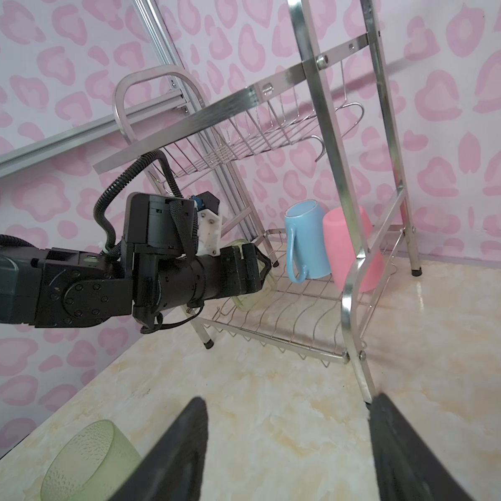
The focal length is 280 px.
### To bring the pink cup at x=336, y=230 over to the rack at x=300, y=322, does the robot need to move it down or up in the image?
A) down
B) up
A

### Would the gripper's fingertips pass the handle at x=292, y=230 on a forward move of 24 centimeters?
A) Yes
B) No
B

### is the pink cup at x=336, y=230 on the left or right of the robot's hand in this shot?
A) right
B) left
A

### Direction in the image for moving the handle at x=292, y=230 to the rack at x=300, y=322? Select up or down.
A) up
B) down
B

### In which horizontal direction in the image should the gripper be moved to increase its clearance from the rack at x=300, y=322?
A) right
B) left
B

